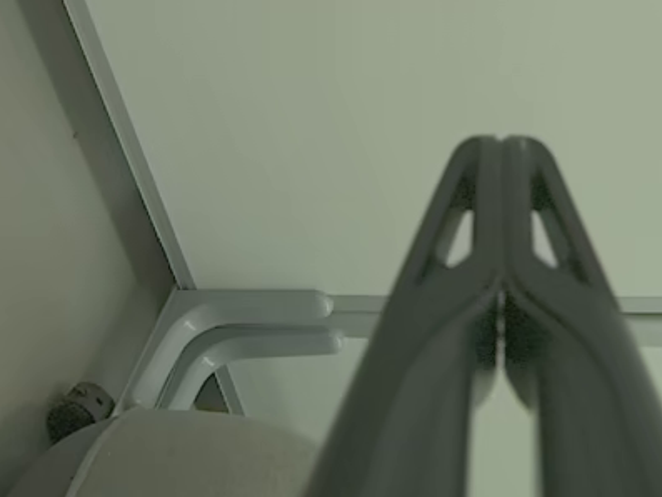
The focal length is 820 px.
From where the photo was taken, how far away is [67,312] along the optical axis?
91.1 cm

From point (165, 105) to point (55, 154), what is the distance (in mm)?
135

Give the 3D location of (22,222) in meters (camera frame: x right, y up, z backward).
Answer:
(-0.284, 0.028, -0.830)

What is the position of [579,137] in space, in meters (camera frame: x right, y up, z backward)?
(0.231, 0.101, -0.730)

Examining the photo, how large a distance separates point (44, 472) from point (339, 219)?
34.3 cm

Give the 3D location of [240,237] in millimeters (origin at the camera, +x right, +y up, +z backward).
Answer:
(-93, 14, -923)

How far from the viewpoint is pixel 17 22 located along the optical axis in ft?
2.598

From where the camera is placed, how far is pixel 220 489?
70.7 cm

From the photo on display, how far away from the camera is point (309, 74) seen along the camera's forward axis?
75.0 centimetres

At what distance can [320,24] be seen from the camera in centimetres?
70.7

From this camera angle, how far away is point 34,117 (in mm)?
829

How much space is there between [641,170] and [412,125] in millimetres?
223

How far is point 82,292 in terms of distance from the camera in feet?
3.056

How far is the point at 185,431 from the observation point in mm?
767

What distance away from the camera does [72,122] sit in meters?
0.893
